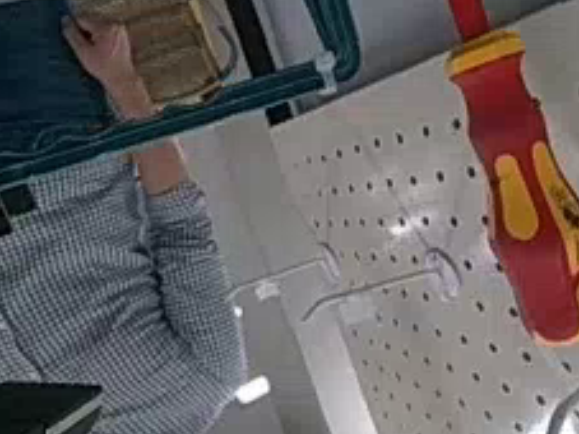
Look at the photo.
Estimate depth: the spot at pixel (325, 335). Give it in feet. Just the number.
7.7
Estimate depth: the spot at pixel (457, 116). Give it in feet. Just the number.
1.0
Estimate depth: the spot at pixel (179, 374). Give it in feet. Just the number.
3.0
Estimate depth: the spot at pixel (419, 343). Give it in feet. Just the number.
1.4
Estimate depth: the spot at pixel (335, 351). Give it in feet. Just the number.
7.8
